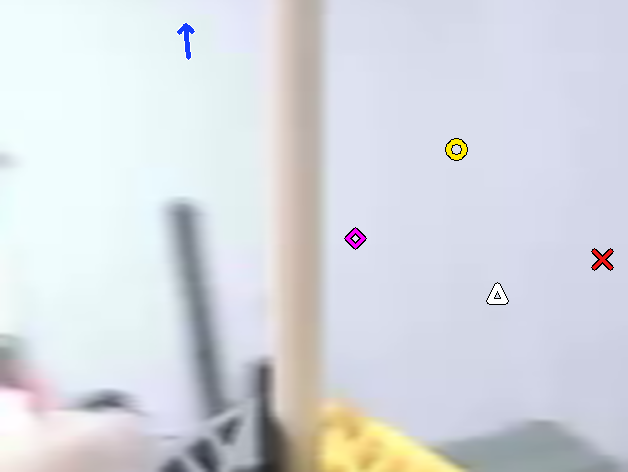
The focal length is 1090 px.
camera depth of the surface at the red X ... 1.69 m
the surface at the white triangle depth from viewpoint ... 1.77 m
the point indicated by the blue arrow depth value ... 1.83 m
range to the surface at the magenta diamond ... 1.79 m
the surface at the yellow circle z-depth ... 1.78 m
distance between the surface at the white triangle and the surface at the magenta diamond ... 0.25 m
